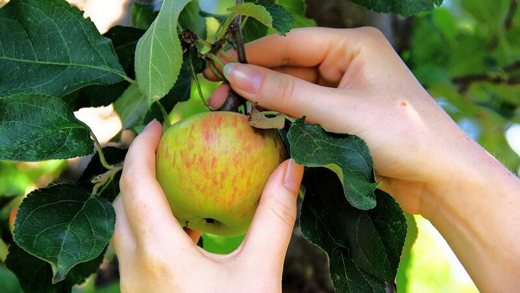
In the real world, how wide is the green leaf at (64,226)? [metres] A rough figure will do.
About 0.05m, judging by the image.
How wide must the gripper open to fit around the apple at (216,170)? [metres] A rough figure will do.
My estimate is 0.07m.
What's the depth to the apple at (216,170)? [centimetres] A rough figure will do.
Its depth is about 43cm.
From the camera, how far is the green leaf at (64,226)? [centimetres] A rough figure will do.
It's 42cm away.
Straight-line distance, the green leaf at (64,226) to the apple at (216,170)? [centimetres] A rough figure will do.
Somewhere around 8cm.
